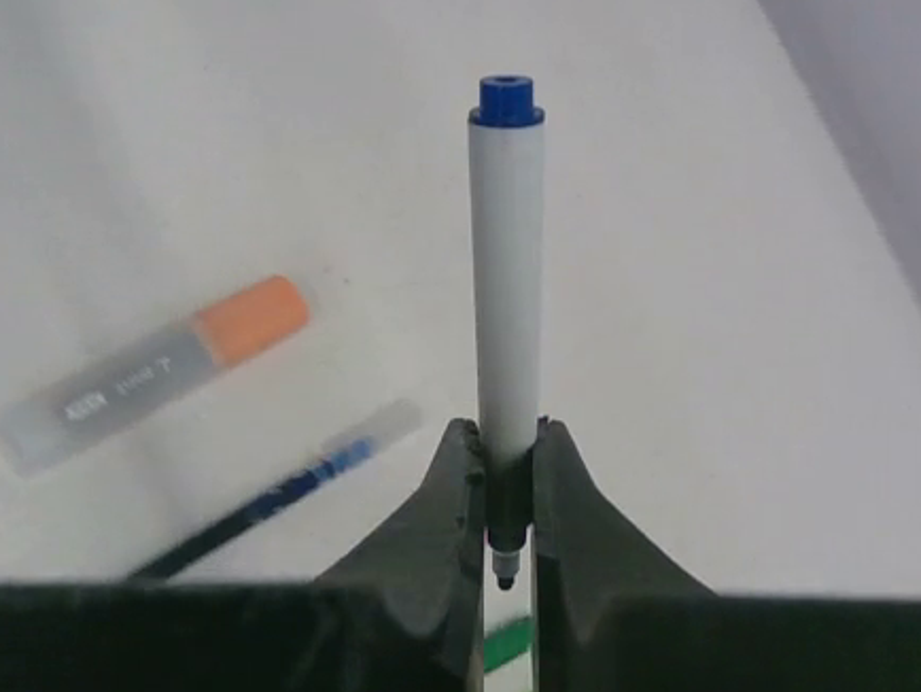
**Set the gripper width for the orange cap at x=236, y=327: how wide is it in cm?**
2.3

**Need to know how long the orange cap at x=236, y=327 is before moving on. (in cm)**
4.0

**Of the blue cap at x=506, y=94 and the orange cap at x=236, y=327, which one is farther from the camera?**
orange cap

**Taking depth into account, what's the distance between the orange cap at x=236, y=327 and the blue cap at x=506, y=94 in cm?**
23.8

